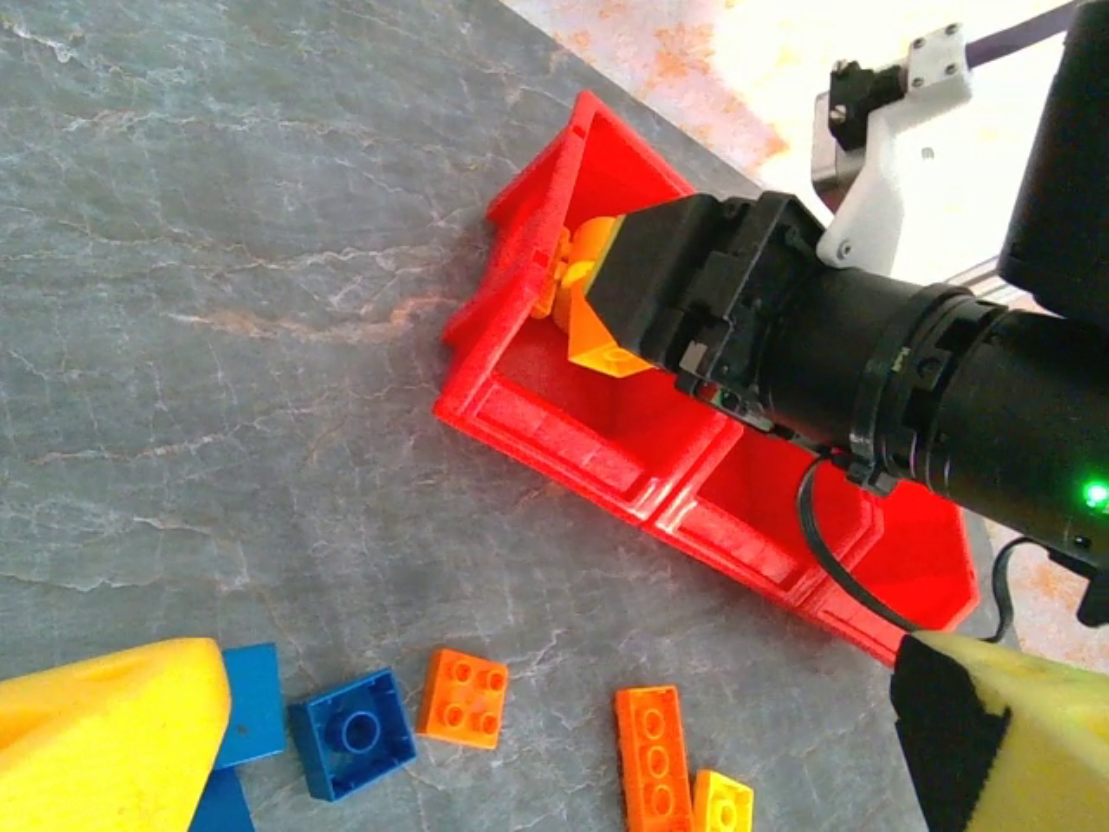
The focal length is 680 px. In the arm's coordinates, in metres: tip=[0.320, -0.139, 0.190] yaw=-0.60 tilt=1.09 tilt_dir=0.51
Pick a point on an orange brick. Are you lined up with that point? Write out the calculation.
Orange brick: at (468, 685)
Spot straight below the gripper: (201, 722)
Error right in the picture: about 0.093 m
Error up in the picture: about 0.016 m
Picture right, in the arm's axes = (cos(yaw), sin(yaw)) = (cos(-0.60), sin(-0.60)) = (0.825, -0.565)
Picture up, in the arm's axes = (-sin(yaw), cos(yaw)) = (0.565, 0.825)
Move = error right * picture right + error up * picture up = 0.093 * (0.825, -0.565) + 0.016 * (0.565, 0.825) = (0.086, -0.039) m
Goal = tip + move = (0.320, -0.139) + (0.086, -0.039) = (0.406, -0.178) m
Distance to move = sqrt(0.086^2 + (-0.039)^2) = 0.094 m
Lined up (within 0.02 m)? 0.094 >= 0.02, so no
